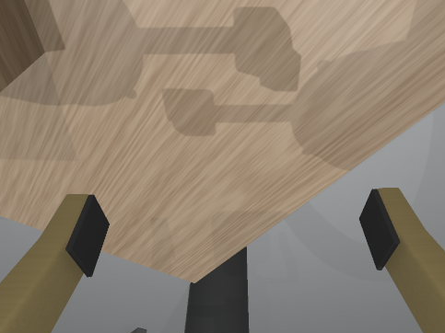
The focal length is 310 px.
Input: I'm trying to figure out how much farther back the spot at pixel 191,149 is than the spot at pixel 157,39. Any idea in inches? Digits only.
Output: 1.8
Input: Along the viewing direction, how far away is the spot at pixel 252,284 in inches? Digits only.
Output: 64.8
Input: What depth would a depth sensor at the camera report for the spot at pixel 88,281 in inches? Digits only.
Output: 65.2
Input: How far does the camera sit from the spot at pixel 158,129 in inches? Digits only.
Output: 7.8
Input: In this picture, how far from the camera is the spot at pixel 387,59 in inches? Digits only.
Output: 6.4
Input: Check whether the distance from the camera to the spot at pixel 319,295 exceeds 140 inches. Yes or no?
Output: no
